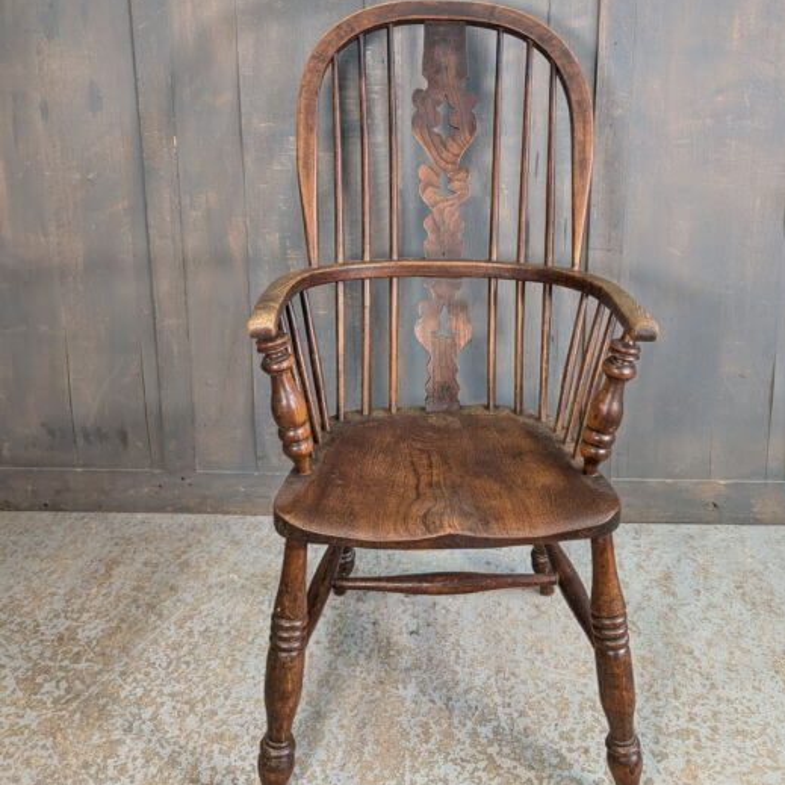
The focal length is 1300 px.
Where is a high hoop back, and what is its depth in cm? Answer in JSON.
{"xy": [439, 173], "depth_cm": 217.8}
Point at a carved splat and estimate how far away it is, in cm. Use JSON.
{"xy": [443, 200], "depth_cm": 217.4}
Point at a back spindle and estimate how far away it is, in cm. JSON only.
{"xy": [394, 227], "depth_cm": 216.9}
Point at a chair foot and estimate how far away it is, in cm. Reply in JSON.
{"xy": [614, 678], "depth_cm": 178.7}
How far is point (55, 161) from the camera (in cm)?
245.3
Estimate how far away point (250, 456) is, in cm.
259.6
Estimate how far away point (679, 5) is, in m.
2.34
